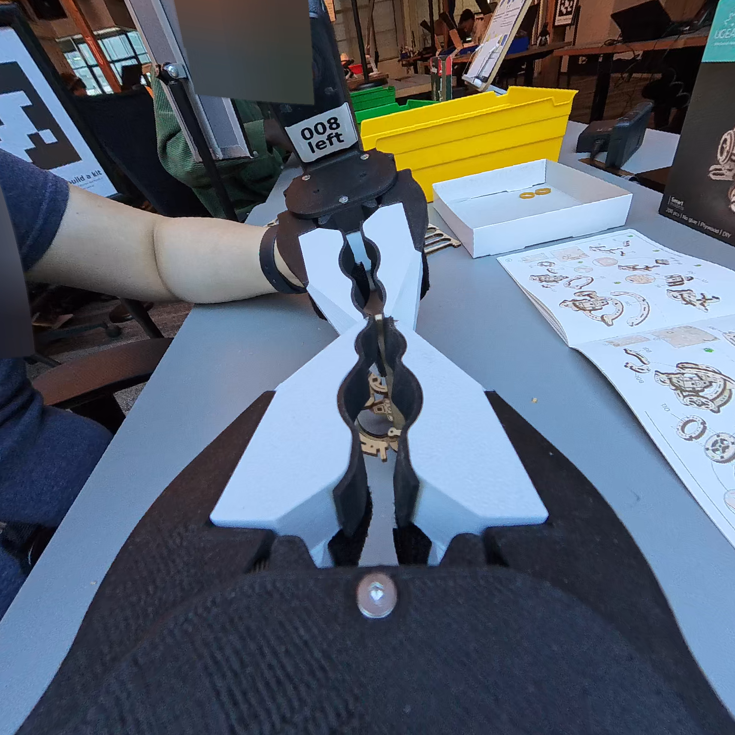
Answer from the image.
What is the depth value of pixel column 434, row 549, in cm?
about 16.6 centimetres
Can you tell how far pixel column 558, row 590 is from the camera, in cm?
about 5.0 centimetres
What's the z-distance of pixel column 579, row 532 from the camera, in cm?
about 6.1 centimetres
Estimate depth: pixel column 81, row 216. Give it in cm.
about 34.4 centimetres
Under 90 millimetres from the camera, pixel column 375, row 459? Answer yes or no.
no
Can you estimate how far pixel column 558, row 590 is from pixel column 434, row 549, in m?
about 0.127 metres
